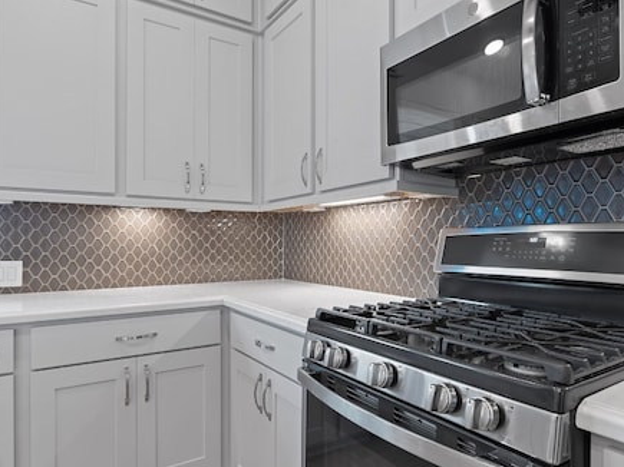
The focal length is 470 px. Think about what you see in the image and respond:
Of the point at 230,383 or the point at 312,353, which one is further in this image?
the point at 230,383

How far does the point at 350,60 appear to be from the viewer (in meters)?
1.90

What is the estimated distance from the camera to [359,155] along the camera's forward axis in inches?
71.8

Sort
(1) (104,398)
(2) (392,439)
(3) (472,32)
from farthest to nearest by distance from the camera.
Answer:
1. (1) (104,398)
2. (3) (472,32)
3. (2) (392,439)

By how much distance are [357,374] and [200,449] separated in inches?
52.0

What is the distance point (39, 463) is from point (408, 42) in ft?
6.73

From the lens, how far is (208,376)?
2178 millimetres

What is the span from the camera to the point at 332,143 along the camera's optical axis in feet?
6.55

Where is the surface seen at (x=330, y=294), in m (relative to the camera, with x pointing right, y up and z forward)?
(0.09, -0.30, 2.25)

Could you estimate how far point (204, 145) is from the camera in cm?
251

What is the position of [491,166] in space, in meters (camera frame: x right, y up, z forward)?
(0.63, 0.23, 1.62)

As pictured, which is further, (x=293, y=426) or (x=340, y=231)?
(x=340, y=231)

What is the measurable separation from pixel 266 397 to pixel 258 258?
127 cm

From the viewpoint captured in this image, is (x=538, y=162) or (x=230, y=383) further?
(x=230, y=383)

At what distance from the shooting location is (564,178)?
56.5 inches

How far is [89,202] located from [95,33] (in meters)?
0.77

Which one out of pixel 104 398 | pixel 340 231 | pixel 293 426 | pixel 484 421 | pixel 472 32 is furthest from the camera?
pixel 340 231

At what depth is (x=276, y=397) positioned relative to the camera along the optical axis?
68.6 inches

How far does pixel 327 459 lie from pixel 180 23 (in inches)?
85.1

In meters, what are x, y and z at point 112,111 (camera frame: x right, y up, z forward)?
(-0.92, 0.57, 2.27)

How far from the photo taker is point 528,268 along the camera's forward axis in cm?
140

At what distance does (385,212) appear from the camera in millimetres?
2173

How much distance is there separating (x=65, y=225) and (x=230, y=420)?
1.27m
